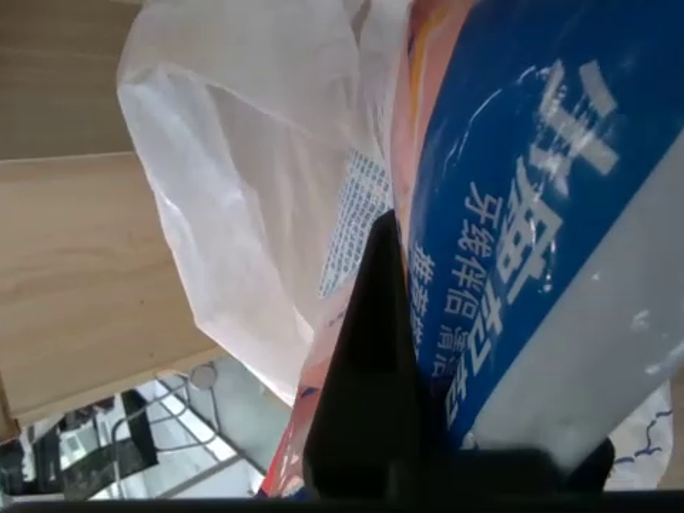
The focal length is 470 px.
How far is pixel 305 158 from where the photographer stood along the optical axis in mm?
274

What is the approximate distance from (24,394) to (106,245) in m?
0.164

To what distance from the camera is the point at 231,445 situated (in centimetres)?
293.2

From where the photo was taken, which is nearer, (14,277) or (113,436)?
(14,277)

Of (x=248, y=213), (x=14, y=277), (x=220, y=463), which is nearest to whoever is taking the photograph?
(x=248, y=213)

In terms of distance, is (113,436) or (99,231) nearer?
(99,231)

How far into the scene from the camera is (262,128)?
0.252m

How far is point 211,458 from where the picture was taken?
2.940 metres

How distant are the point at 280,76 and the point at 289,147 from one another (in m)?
0.038

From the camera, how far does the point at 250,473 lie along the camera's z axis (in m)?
2.698

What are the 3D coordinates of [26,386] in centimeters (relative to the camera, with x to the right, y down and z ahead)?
(-31.1, 12.9, 48.6)

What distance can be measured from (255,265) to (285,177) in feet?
0.172

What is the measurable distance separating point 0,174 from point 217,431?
2.934 metres

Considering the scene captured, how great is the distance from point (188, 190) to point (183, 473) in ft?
10.118

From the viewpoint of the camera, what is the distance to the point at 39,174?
1.491 feet

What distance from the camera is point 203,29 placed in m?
0.227

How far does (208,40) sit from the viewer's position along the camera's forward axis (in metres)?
0.229

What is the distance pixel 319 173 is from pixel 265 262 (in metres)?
0.065

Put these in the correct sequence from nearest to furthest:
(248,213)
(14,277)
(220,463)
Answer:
(248,213) < (14,277) < (220,463)

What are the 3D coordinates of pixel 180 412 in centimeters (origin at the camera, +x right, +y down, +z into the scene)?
(-112.3, 109.4, 335.4)

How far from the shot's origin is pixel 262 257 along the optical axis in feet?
0.843

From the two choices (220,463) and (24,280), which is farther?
(220,463)

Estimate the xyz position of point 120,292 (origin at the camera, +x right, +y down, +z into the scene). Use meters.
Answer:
(-0.237, 0.039, 0.521)
